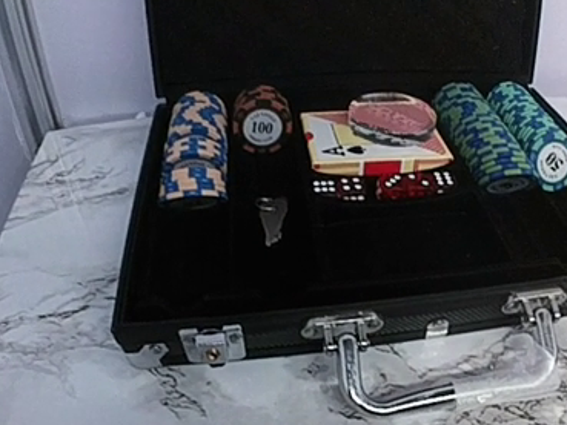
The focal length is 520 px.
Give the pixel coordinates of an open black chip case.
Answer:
[386,272]

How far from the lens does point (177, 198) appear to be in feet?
0.902

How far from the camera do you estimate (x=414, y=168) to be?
31.8cm

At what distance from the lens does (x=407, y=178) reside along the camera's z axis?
0.305 m

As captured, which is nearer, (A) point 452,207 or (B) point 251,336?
(B) point 251,336

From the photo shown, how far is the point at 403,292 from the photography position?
0.740 ft

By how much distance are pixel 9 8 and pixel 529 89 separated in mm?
424

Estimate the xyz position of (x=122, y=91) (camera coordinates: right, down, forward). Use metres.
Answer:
(-0.141, -0.106, 0.431)

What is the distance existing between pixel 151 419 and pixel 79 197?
0.603ft

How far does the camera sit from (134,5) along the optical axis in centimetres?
38.3

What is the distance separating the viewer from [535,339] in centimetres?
21.7

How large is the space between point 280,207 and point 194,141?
0.065 metres

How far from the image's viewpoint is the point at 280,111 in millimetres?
343

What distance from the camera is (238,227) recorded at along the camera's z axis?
0.953ft

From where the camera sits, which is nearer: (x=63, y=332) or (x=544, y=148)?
(x=63, y=332)

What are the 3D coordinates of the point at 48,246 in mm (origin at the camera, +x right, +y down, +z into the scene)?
(-149, 20, 306)

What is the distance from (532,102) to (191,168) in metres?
0.241

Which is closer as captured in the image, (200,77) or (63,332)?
(63,332)
